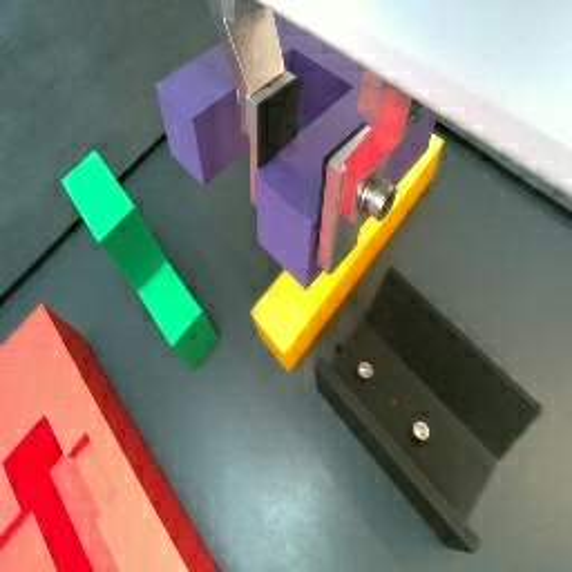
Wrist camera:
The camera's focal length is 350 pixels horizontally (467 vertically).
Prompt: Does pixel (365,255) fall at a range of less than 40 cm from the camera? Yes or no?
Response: Yes.

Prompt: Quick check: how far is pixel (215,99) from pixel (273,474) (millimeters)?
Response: 199 mm.

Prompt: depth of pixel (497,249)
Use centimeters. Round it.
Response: 30 cm.

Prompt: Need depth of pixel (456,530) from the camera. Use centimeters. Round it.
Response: 19 cm.

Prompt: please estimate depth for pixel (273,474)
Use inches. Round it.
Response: 10 in.

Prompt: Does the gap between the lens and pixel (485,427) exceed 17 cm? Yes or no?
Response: Yes.

